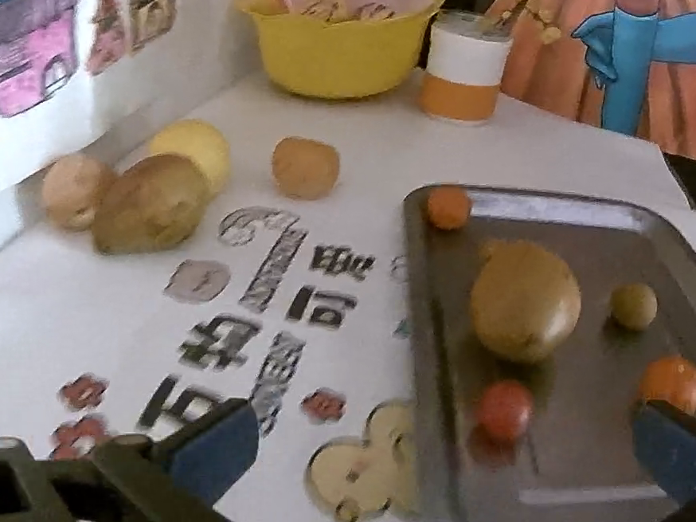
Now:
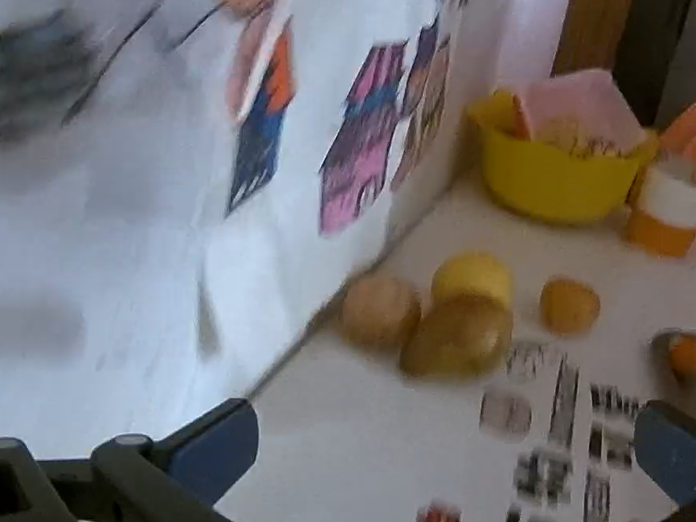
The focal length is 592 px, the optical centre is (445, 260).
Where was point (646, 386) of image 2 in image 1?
[392, 245]
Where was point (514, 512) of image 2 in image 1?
[171, 378]
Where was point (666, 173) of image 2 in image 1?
[453, 31]
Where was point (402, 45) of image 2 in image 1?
out of view
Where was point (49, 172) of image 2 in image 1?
out of view
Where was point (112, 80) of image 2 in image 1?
out of view
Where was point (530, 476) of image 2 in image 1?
[203, 340]
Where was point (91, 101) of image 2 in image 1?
out of view
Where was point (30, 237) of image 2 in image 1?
out of view
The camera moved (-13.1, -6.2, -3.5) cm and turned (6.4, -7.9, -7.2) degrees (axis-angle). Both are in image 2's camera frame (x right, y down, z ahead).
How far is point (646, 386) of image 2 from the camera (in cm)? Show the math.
Match in image 1: (392, 245)
Lens distortion: too large to triangulate
Depth: about 40.9 cm
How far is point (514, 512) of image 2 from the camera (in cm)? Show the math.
Match in image 1: (171, 378)
Lens distortion: too large to triangulate
Depth: about 28.2 cm
